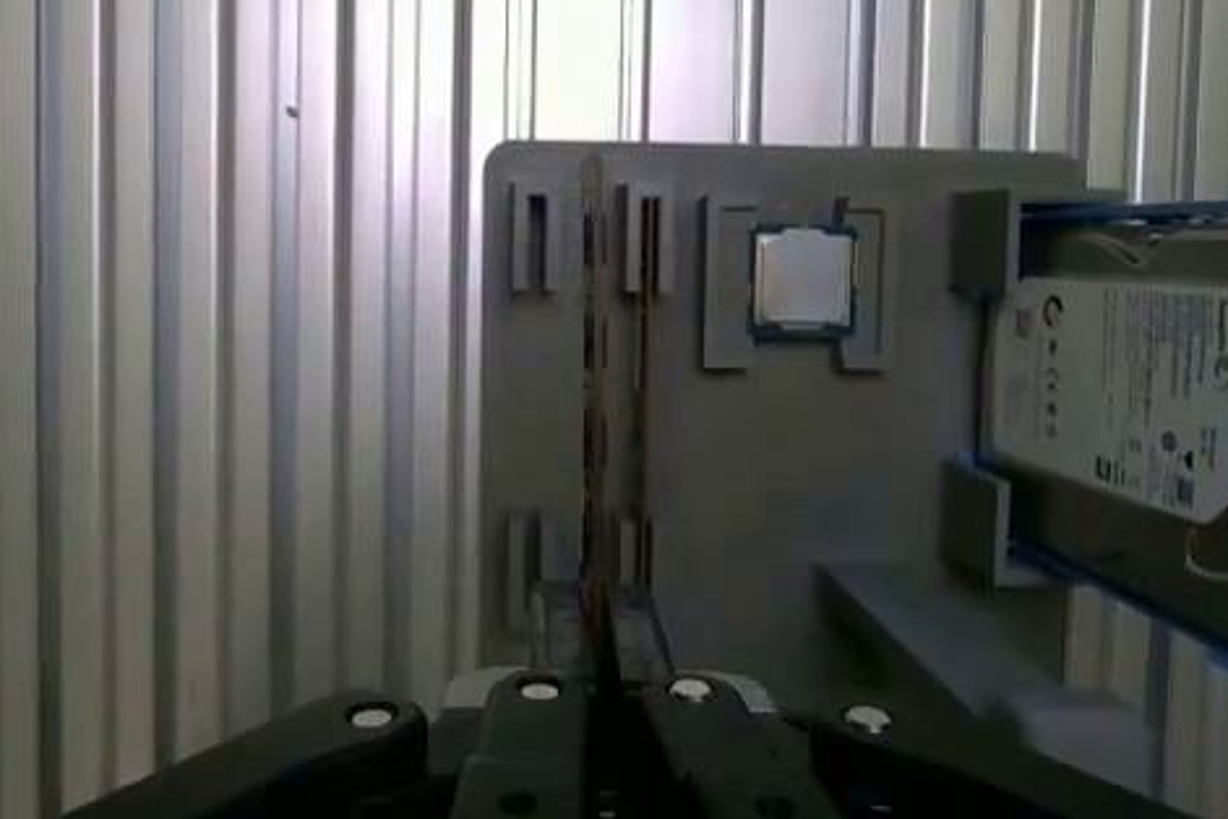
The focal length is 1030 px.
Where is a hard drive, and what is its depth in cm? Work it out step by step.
Location: (1169, 361)
Endpoints: (1166, 225), (1166, 609)
Span in the image = 609 − 225 = 384 px
Actual span ≈ 9.8 cm
Depth = focal length × actual span / span in the image = 1030 × 9.8 / 384 = 26.3 cm
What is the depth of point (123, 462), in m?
0.348
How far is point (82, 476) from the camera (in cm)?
34.7
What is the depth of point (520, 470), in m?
0.348
